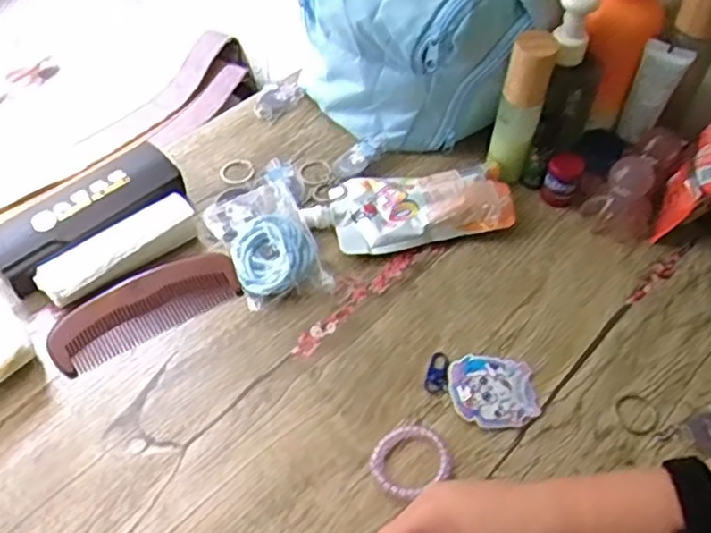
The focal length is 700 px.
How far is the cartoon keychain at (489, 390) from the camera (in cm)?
49.6
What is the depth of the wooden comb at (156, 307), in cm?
52.9
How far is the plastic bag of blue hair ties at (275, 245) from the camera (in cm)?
56.4
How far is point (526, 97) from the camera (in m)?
0.554
